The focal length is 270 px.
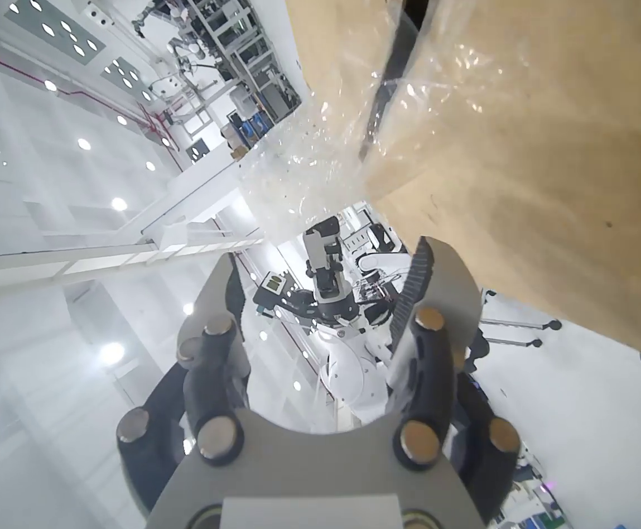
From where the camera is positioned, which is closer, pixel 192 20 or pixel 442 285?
pixel 442 285

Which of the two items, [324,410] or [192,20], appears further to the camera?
[324,410]

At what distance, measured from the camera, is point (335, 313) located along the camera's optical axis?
0.38 meters

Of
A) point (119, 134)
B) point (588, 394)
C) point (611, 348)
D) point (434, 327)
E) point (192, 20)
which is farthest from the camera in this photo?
point (119, 134)

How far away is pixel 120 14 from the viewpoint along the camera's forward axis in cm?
405.7

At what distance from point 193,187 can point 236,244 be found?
6.557 ft

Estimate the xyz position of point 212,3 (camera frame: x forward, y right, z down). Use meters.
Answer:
(3.624, -1.609, -3.865)

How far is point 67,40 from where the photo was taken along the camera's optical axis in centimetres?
416.0

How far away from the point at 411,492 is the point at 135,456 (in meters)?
0.07

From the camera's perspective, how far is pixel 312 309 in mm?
398

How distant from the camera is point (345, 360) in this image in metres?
0.38

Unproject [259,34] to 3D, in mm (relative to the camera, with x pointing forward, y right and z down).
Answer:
(3928, -974, -3588)

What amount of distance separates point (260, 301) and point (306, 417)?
6246 millimetres

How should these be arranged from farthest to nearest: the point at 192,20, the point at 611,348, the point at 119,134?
the point at 119,134 > the point at 192,20 > the point at 611,348

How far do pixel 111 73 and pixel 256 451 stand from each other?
7.49 metres

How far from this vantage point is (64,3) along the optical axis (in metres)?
3.66

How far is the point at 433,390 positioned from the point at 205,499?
0.180 feet

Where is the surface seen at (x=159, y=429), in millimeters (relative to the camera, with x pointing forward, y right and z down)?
(70, -43, 43)

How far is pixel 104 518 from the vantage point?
2233mm

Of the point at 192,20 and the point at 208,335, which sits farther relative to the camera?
the point at 192,20

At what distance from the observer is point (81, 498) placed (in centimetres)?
217.1

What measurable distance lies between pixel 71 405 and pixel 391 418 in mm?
3742

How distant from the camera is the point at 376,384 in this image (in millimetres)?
374
